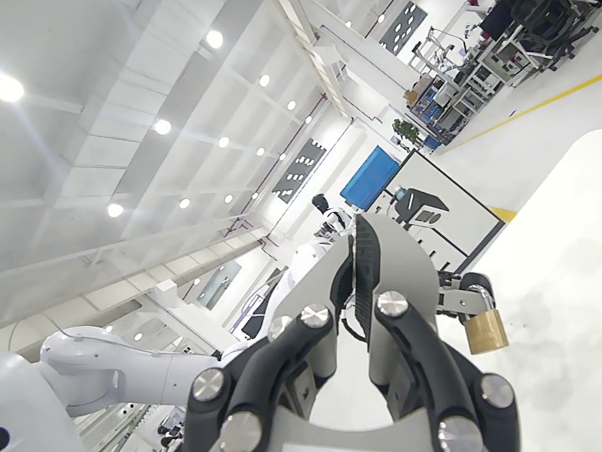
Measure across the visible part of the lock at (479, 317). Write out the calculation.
Real size ≈ 3.6 cm
Edges: (463, 322), (499, 313)
Size in pixels = √((499 - 463)² + (322 - 313)²) = 37 px
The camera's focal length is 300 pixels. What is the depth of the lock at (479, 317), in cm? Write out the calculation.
Distance from the camera = focal length × real size / size in pixels = 300 × 3.6 / 37 = 29.2 cm
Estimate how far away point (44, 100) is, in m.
2.310
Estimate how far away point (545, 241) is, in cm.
43.8
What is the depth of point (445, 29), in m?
5.537
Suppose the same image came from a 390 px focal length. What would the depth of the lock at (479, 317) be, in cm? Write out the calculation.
Distance from the camera = focal length × real size / size in pixels = 390 × 3.6 / 37 = 37.9 cm
